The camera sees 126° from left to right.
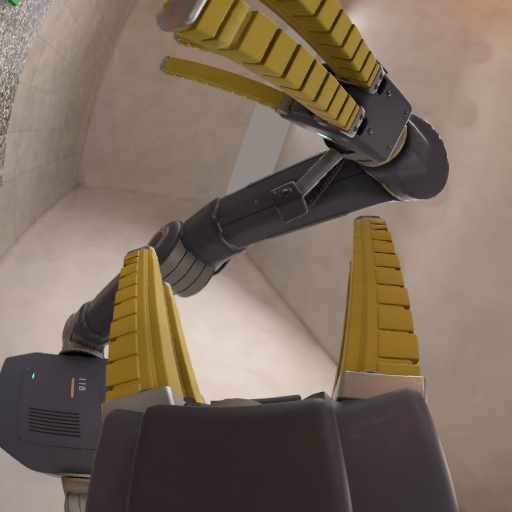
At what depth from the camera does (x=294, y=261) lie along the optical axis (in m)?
2.418

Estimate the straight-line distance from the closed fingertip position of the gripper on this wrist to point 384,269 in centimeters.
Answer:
8.1

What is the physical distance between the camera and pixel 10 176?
1.208 m

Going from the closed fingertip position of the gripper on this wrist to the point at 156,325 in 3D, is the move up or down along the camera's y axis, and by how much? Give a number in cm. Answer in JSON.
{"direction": "down", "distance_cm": 2.5}

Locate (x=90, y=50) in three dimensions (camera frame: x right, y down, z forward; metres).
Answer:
(-2.401, -2.982, 1.797)

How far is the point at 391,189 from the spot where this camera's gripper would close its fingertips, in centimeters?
15.3

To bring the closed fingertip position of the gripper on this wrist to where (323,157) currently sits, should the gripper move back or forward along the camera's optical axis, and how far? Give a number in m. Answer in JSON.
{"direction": "forward", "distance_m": 0.029}

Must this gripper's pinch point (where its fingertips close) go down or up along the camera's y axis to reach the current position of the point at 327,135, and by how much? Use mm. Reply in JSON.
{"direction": "up", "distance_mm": 88}

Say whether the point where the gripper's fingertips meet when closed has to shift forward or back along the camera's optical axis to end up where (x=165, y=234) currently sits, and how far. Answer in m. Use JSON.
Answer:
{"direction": "forward", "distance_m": 0.175}

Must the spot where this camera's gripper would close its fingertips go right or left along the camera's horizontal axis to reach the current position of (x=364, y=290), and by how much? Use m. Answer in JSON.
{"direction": "right", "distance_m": 0.041}

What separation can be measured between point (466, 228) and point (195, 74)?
1.592m

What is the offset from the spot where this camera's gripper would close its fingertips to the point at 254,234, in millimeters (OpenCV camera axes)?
(-1, -28, 136)

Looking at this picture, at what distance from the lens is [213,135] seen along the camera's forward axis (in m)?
4.503

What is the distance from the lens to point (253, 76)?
4110 mm

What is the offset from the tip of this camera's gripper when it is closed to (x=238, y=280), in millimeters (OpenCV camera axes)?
(-196, 274, 2460)

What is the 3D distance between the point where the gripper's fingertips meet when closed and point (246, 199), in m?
0.138

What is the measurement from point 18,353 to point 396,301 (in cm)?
173.5

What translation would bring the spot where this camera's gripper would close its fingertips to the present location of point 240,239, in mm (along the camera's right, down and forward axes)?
(-19, -23, 147)

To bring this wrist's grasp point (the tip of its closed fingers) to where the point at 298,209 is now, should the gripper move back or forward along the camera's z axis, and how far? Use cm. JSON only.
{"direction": "forward", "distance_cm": 4.1}

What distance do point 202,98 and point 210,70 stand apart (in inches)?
199.79
